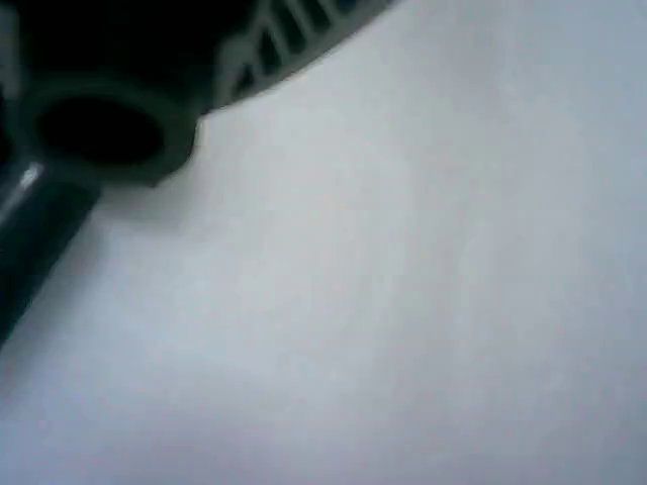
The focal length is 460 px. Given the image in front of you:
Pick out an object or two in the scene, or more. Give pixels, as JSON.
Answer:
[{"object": "black sleeve", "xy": [96, 132]}]

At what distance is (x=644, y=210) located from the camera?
0.201m
